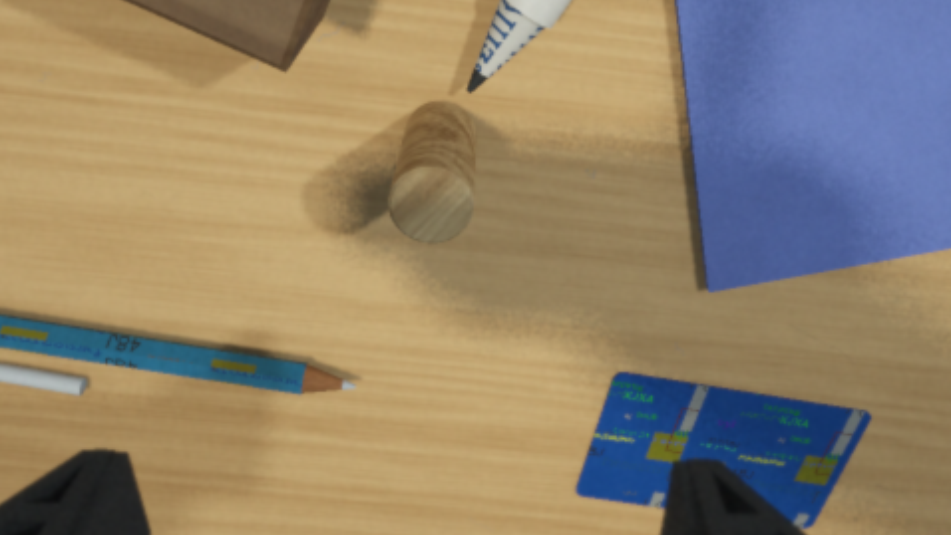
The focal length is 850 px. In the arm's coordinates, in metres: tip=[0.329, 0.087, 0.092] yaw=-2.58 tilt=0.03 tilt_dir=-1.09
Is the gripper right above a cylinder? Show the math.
Cylinder: at (434, 174)
Where the gripper would land: (439, 197)
Error right in the image ≈ -0.001 m
Error up in the image ≈ 0.006 m
Image right, in the arm's axes = (cos(yaw), sin(yaw)) = (cos(-2.58), sin(-2.58)) = (-0.846, -0.533)
Image up, in the arm's axes = (-sin(yaw), cos(yaw)) = (0.533, -0.846)
Move = error right × image right + error up × image up = -0.001 × (-0.846, -0.533) + 0.006 × (0.533, -0.846) = (0.004, -0.005) m
Goal = tip + move = (0.329, 0.087) + (0.004, -0.005) = (0.333, 0.082) m
Distance to move = √(0.004² + (-0.005)²) = 0.006 m
Lined up (within 0.02 m)? 0.006 < 0.02, so yes
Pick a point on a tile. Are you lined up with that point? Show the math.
Tile: at (892, 66)
Where the gripper would land: (439, 197)
Error right in the image ≈ 0.112 m
Error up in the image ≈ 0.020 m
Image right, in the arm's axes = (cos(yaw), sin(yaw)) = (cos(-2.58), sin(-2.58)) = (-0.846, -0.533)
Image up, in the arm's axes = (-sin(yaw), cos(yaw)) = (0.533, -0.846)
Move = error right × image right + error up × image up = 0.112 × (-0.846, -0.533) + 0.020 × (0.533, -0.846) = (-0.084, -0.077) m
Goal = tip + move = (0.329, 0.087) + (-0.084, -0.077) = (0.245, 0.010) m
Distance to move = √((-0.084)² + (-0.077)²) = 0.114 m
Lined up (within 0.02 m)? 0.114 ≥ 0.02, so no
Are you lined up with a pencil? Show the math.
Pencil: at (112, 349)
Where the gripper would land: (439, 197)
Error right in the image ≈ -0.098 m
Error up in the image ≈ -0.068 m
Image right, in the arm's axes = (cos(yaw), sin(yaw)) = (cos(-2.58), sin(-2.58)) = (-0.846, -0.533)
Image up, in the arm's axes = (-sin(yaw), cos(yaw)) = (0.533, -0.846)
Move = error right × image right + error up × image up = -0.098 × (-0.846, -0.533) + (-0.068) × (0.533, -0.846) = (0.047, 0.110) m
Goal = tip + move = (0.329, 0.087) + (0.047, 0.110) = (0.376, 0.197) m
Distance to move = √(0.047² + 0.110²) = 0.120 m
Lined up (within 0.02 m)? 0.120 ≥ 0.02, so no
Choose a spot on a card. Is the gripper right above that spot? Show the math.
Card: at (727, 428)
Where the gripper would land: (439, 197)
Error right in the image ≈ 0.091 m
Error up in the image ≈ -0.102 m
Image right, in the arm's axes = (cos(yaw), sin(yaw)) = (cos(-2.58), sin(-2.58)) = (-0.846, -0.533)
Image up, in the arm's axes = (-sin(yaw), cos(yaw)) = (0.533, -0.846)
Move = error right × image right + error up × image up = 0.091 × (-0.846, -0.533) + (-0.102) × (0.533, -0.846) = (-0.131, 0.038) m
Goal = tip + move = (0.329, 0.087) + (-0.131, 0.038) = (0.198, 0.125) m
Distance to move = √((-0.131)² + 0.038²) = 0.136 m
Lined up (within 0.02 m)? 0.136 ≥ 0.02, so no
